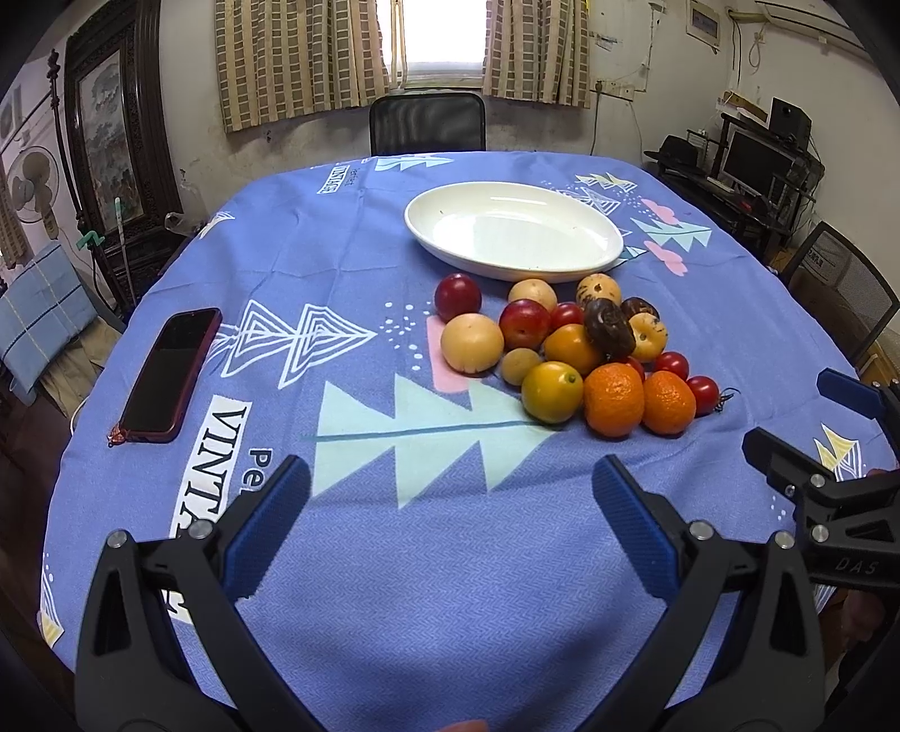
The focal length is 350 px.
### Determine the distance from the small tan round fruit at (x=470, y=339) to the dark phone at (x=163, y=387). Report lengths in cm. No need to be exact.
Around 27 cm, point to point.

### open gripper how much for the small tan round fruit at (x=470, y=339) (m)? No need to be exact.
Best guess: 0.04 m.

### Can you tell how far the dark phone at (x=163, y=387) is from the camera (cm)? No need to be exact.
Approximately 23 cm.

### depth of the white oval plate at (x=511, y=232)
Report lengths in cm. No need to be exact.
About 40 cm from the camera.

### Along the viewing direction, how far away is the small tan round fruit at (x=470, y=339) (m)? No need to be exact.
Somewhere near 0.24 m.

